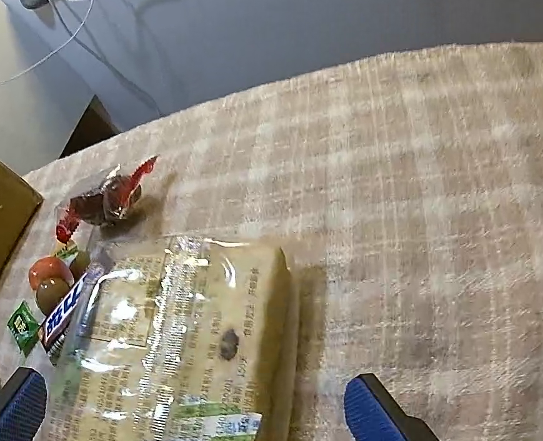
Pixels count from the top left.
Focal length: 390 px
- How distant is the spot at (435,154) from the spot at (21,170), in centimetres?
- 66.8cm.
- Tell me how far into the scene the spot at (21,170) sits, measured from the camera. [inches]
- 23.1in.
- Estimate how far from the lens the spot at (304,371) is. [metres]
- 0.146m.
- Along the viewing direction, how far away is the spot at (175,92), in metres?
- 0.771m.
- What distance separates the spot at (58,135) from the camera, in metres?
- 0.677m.
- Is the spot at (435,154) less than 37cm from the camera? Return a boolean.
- True
